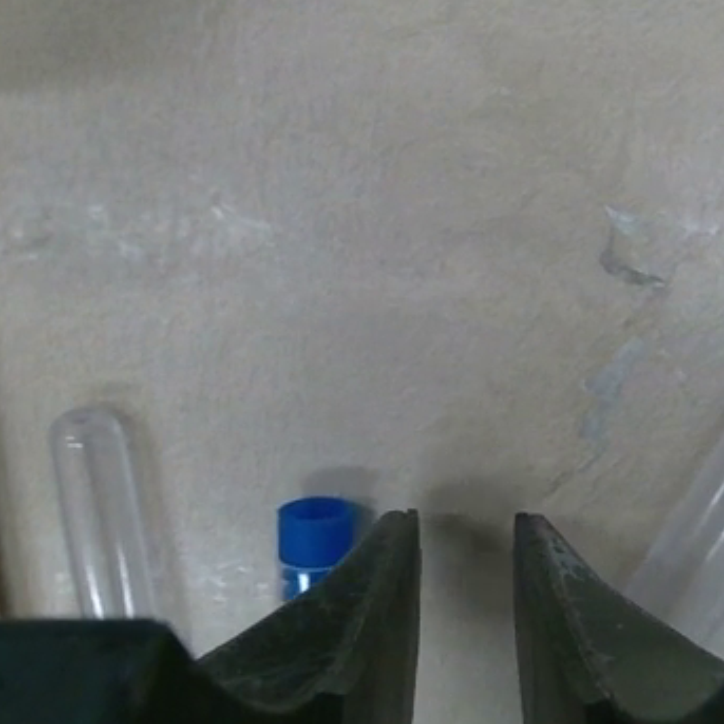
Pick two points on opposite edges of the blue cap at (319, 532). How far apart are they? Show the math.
Actual span ~ 1.2 cm
Endpoints: (279, 532), (353, 532)
Span in pixels = 353 - 279 = 74 px
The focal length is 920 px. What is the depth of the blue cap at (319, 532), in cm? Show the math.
Distance from the camera = focal length * actual span / span in pixels = 920 * 1.2 / 74 = 14.9 cm
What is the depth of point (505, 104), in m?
0.152
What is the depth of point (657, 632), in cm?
9.2
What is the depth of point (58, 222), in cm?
15.9
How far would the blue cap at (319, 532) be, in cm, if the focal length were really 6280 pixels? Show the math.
Distance from the camera = focal length * actual span / span in pixels = 6280 * 1.2 / 74 = 101.8 cm
